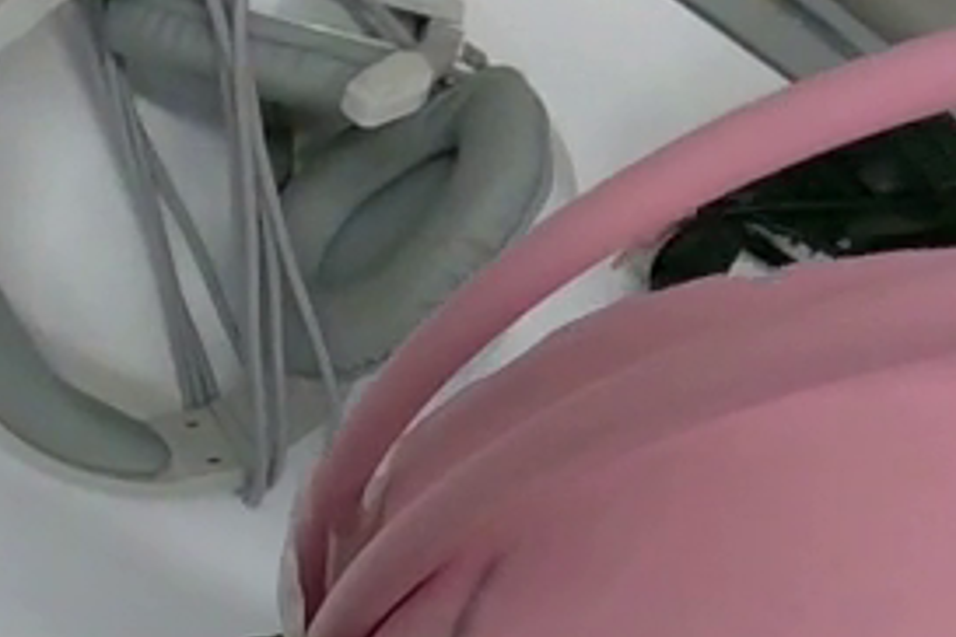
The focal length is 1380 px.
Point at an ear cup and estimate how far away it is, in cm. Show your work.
Location: (400, 208)
Edge pixels: (305, 274), (552, 158)
Size in pixels = √((552 − 305)² + (274 − 158)²) = 273 px
Physical size ≈ 8.3 cm
Distance = focal length × physical size ÷ size in pixels = 1380 × 8.3 ÷ 273 = 42.0 cm
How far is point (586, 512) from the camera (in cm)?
9.9
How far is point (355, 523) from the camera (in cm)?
12.3
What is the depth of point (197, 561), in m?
0.477
